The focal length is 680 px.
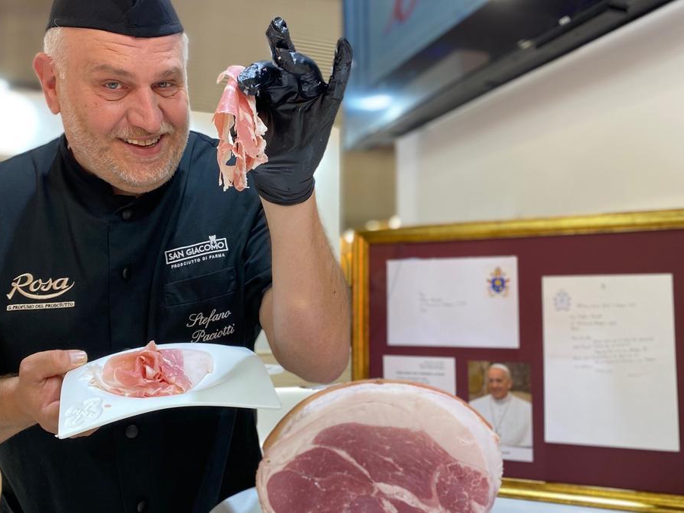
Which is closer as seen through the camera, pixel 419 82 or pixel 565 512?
pixel 565 512

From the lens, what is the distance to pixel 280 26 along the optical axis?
32.9 inches

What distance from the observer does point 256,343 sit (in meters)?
1.25

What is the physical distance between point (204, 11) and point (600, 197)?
906 mm

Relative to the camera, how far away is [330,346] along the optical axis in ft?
3.44

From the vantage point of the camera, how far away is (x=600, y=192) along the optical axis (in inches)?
59.0

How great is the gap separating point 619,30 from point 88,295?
3.77ft

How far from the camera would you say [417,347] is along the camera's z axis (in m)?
1.41

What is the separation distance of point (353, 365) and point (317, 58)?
0.65 metres

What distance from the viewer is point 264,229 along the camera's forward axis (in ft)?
3.84

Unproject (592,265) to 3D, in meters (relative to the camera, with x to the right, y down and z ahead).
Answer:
(0.45, 0.02, 1.27)

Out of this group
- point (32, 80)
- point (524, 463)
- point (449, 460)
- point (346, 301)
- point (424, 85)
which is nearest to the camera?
point (449, 460)

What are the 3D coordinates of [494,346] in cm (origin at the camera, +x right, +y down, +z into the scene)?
(29, 17, 134)

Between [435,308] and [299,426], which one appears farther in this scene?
[435,308]

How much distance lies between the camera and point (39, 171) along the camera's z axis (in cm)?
118

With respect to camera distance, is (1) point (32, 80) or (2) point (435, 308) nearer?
(2) point (435, 308)

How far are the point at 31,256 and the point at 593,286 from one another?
0.98m

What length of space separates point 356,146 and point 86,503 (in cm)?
166

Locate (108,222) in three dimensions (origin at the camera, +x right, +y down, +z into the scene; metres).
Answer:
(-0.39, -0.06, 1.11)

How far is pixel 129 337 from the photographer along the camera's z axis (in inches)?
42.8

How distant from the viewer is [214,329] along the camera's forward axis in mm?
1128

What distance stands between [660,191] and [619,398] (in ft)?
1.33

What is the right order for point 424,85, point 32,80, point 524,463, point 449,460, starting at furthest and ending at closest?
point 32,80 > point 424,85 > point 524,463 > point 449,460
